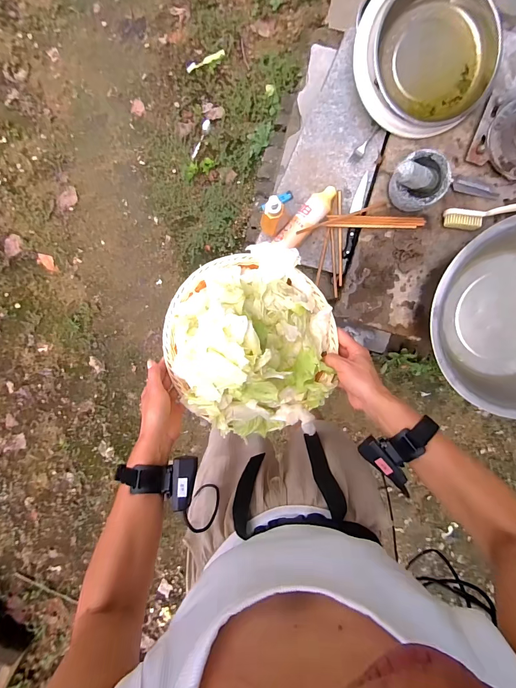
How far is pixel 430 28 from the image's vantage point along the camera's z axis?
0.687m

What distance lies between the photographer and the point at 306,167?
0.816 meters

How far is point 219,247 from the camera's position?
4.455ft

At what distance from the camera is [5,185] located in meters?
1.461

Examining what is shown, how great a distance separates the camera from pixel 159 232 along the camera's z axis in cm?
145.9

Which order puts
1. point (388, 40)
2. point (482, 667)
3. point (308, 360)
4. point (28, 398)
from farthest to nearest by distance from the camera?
point (28, 398), point (388, 40), point (308, 360), point (482, 667)

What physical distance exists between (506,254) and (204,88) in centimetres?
132.9

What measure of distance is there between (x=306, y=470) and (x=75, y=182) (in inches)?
62.86

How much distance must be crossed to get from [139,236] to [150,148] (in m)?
0.385

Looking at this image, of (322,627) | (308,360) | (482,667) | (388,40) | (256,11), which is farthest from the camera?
(256,11)

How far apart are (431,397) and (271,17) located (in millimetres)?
1682

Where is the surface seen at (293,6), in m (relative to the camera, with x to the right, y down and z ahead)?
(0.138, -1.309, 1.237)

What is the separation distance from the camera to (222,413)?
20.30 inches

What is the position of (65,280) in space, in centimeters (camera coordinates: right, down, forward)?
(-90.6, -29.7, 149.9)

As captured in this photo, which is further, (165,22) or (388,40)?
(165,22)

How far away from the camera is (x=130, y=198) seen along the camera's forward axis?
144.3 centimetres

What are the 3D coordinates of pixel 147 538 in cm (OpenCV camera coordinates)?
(-14.4, 25.3, 41.5)

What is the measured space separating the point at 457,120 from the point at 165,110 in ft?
3.901

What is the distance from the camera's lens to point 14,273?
1.504 m

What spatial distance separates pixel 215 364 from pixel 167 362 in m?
0.160

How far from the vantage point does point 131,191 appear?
1.440m

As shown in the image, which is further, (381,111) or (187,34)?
(187,34)

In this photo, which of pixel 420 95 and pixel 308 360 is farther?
pixel 420 95
